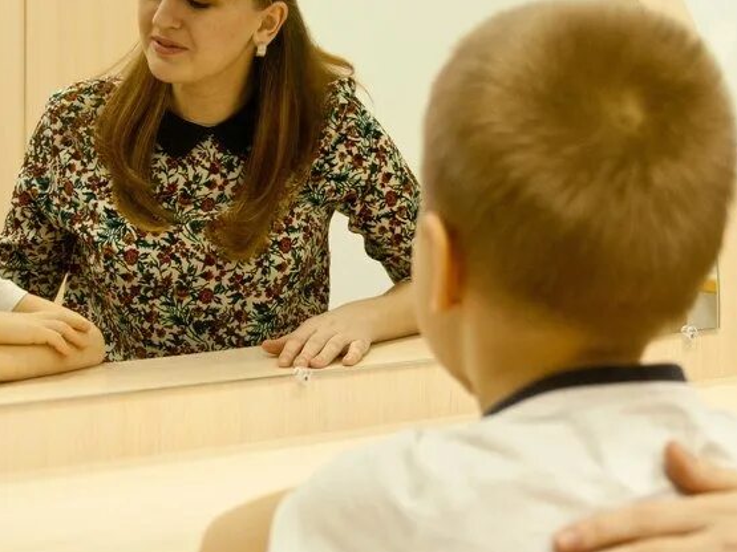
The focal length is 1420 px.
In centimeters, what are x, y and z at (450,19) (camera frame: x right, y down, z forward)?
(9, -27, 148)

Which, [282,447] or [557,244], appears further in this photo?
[282,447]

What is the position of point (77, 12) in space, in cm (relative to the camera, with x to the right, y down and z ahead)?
(-26, -23, 126)

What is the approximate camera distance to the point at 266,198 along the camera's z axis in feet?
4.60

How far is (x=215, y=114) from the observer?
1.36 meters

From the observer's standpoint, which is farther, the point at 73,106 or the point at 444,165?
the point at 73,106

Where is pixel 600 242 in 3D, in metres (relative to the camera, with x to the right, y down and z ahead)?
(0.13, -0.02, 0.78)

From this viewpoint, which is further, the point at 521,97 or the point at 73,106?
the point at 73,106

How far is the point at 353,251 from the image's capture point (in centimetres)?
146

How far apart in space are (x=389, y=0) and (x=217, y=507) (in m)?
0.56

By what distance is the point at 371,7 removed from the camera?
143 cm

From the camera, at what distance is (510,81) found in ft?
2.62

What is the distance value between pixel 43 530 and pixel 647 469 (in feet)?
1.64

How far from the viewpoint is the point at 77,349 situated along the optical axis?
4.34 ft

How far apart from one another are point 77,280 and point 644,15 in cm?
69

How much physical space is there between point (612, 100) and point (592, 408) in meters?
0.17

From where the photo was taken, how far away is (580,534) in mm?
755

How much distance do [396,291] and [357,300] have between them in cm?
5

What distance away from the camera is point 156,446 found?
1330 mm

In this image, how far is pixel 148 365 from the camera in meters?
1.35

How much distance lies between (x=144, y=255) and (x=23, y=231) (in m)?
0.12
